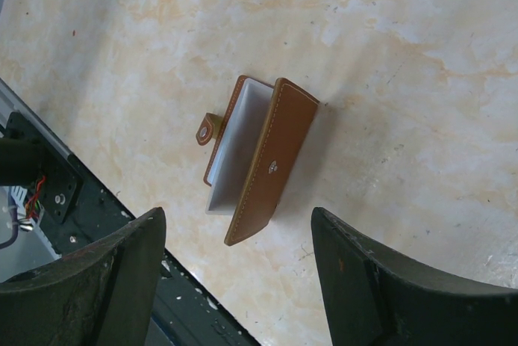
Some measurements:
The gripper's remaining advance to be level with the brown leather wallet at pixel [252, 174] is 2in.
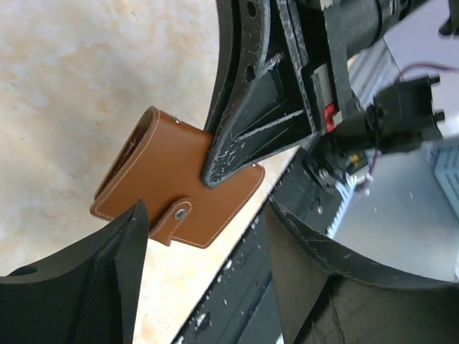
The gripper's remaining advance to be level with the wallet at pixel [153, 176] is 2in.
